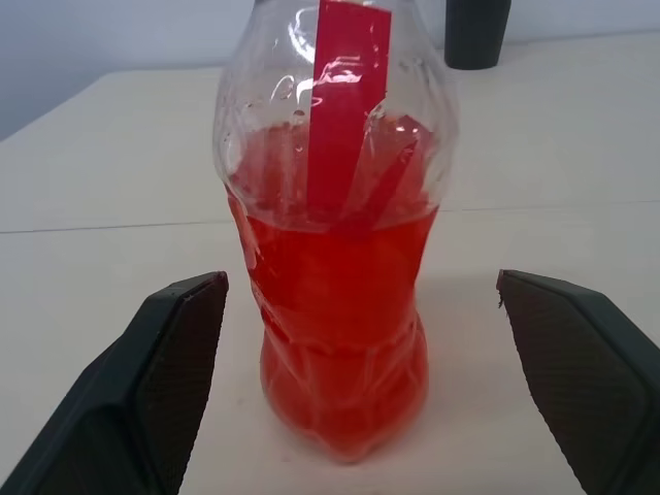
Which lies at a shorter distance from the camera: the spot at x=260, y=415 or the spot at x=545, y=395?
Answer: spot at x=545, y=395
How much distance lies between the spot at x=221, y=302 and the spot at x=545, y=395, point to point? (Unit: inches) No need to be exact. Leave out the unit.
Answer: 3
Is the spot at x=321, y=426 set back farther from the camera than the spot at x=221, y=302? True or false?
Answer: true
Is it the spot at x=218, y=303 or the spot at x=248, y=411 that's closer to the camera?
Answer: spot at x=218, y=303
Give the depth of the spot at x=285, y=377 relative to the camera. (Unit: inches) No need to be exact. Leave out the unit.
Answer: 5
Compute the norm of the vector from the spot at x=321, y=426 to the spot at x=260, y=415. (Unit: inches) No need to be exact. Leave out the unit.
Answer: 1
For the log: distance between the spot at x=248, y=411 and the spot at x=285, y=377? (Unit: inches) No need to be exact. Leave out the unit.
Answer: 1
